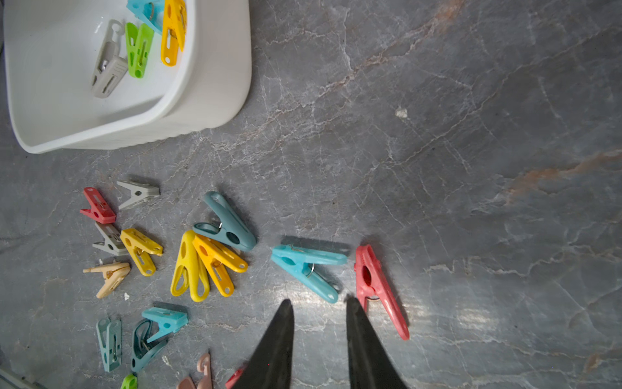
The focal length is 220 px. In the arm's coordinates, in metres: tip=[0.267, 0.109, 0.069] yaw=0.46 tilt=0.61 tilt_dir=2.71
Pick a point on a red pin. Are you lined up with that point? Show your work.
Red pin: at (380, 289)
Going straight down, the gripper lands at: (351, 268)
Gap right in the picture ~ 0.021 m
Gap up in the picture ~ -0.006 m
Picture right, in the arm's axes = (cos(yaw), sin(yaw)) = (cos(0.46), sin(0.46)) = (0.896, 0.444)
Picture up, in the arm's axes = (-sin(yaw), cos(yaw)) = (-0.444, 0.896)
Move = gap right * picture right + gap up * picture up = 0.021 * (0.896, 0.444) + (-0.006) * (-0.444, 0.896) = (0.021, 0.004) m
New position = tip + move = (0.267, 0.109) + (0.021, 0.004) = (0.288, 0.113) m
Length of the move = sqrt(0.021**2 + 0.004**2) = 0.021 m
Lined up (within 0.02 m)? 0.021 >= 0.02, so no
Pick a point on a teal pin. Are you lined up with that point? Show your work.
Teal pin: at (305, 270)
Going straight down, the gripper lands at: (351, 268)
Gap right in the picture ~ -0.032 m
Gap up in the picture ~ -0.004 m
Picture right, in the arm's axes = (cos(yaw), sin(yaw)) = (cos(0.46), sin(0.46)) = (0.896, 0.444)
Picture up, in the arm's axes = (-sin(yaw), cos(yaw)) = (-0.444, 0.896)
Move = gap right * picture right + gap up * picture up = -0.032 * (0.896, 0.444) + (-0.004) * (-0.444, 0.896) = (-0.027, -0.018) m
New position = tip + move = (0.267, 0.109) + (-0.027, -0.018) = (0.240, 0.091) m
Length of the move = sqrt((-0.027)**2 + (-0.018)**2) = 0.032 m
Lined up (within 0.02 m)? 0.032 >= 0.02, so no
